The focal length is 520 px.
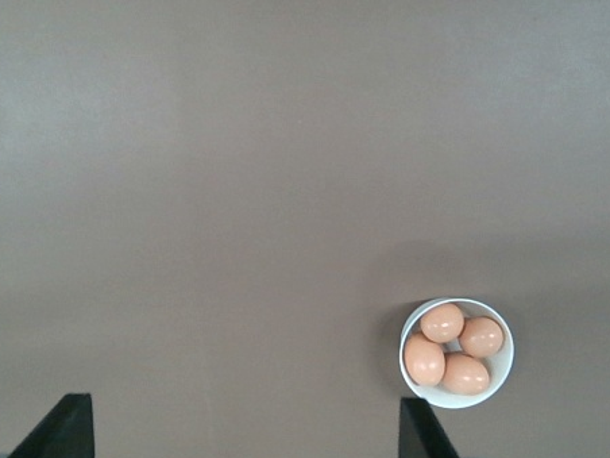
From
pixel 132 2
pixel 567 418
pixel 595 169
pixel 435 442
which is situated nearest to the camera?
pixel 435 442

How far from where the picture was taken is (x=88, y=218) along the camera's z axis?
558 millimetres

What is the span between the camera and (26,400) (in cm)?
58.5

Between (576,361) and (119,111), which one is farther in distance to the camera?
(576,361)

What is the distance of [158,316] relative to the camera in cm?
57.7

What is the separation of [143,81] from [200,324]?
10.62 inches

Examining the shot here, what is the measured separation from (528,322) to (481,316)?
2.62 inches

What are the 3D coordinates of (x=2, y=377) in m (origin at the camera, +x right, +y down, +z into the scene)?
(-0.345, 0.169, 0.580)

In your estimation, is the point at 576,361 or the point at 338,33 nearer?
the point at 338,33

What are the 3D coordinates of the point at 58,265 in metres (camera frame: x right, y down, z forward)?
(-0.272, 0.040, 0.565)

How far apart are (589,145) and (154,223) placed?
476 mm

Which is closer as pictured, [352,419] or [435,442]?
[435,442]

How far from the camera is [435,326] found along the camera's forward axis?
0.55 m

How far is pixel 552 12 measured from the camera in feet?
1.79

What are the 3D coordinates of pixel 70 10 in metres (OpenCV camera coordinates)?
(-0.243, -0.227, 0.525)

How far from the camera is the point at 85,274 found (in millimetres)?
567

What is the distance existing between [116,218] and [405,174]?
12.42 inches

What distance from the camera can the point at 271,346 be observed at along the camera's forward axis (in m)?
0.59

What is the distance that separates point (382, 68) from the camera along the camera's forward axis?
547 millimetres

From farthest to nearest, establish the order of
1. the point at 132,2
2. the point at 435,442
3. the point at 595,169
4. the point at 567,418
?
the point at 567,418 > the point at 595,169 > the point at 132,2 > the point at 435,442

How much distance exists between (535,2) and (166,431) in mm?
616

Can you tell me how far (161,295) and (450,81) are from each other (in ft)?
1.27

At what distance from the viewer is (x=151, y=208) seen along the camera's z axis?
1.834 ft
